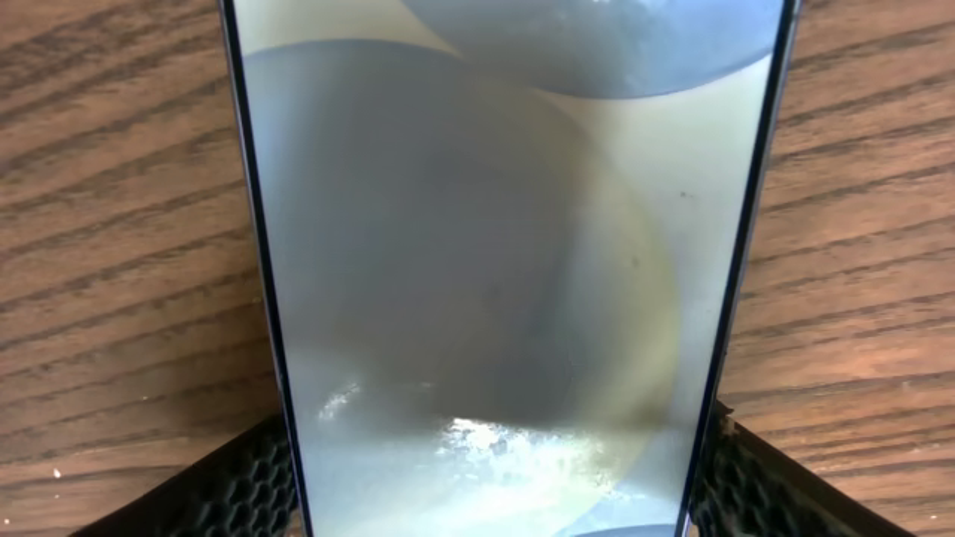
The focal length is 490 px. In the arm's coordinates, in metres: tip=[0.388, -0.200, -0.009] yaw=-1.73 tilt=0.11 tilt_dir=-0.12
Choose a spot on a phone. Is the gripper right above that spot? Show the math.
Phone: pixel (493, 255)
Where the gripper would land: (474, 440)
Error right in the picture: about 0.003 m
Error up in the picture: about 0.041 m
Picture right, in the arm's axes = (cos(yaw), sin(yaw)) = (cos(-1.73), sin(-1.73)) = (-0.159, -0.987)
Picture up, in the arm's axes = (-sin(yaw), cos(yaw)) = (0.987, -0.159)
Move = error right * picture right + error up * picture up = 0.003 * (-0.159, -0.987) + 0.041 * (0.987, -0.159) = (0.040, -0.009) m
New position = tip + move = (0.388, -0.200) + (0.040, -0.009) = (0.428, -0.209) m
Length of the move = sqrt(0.040^2 + (-0.009)^2) = 0.041 m
Lined up (within 0.02 m)? 0.041 >= 0.02, so no
